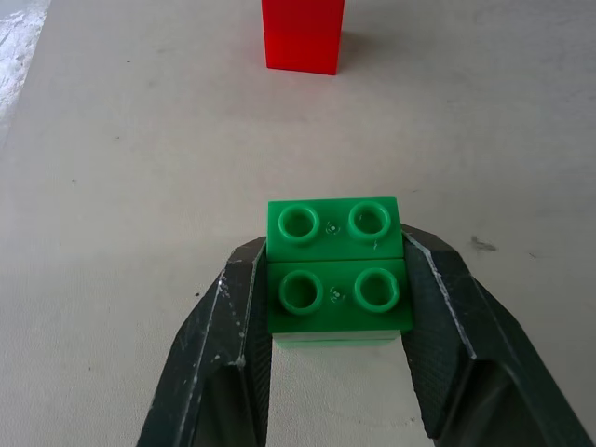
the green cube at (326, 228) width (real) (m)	0.015
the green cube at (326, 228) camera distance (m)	0.088
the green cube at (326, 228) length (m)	0.032
